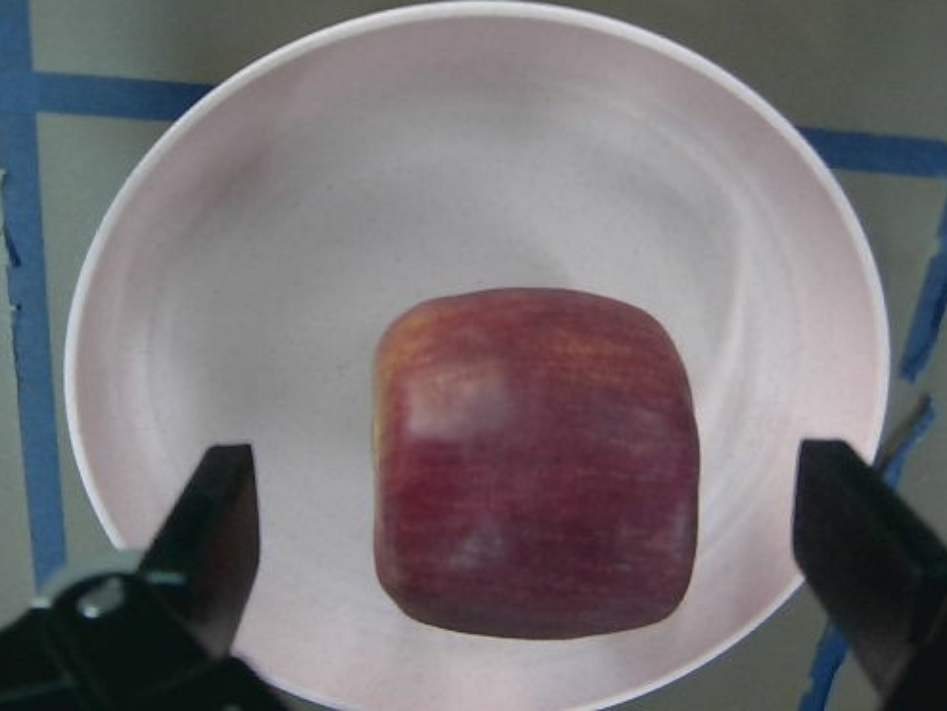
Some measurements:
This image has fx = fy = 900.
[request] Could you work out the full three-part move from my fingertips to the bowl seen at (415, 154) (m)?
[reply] 0.023 m left, 0.048 m up and 0.066 m forward.
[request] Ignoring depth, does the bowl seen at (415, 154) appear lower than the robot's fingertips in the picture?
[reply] No.
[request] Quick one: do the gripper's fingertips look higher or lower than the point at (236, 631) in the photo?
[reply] Higher.
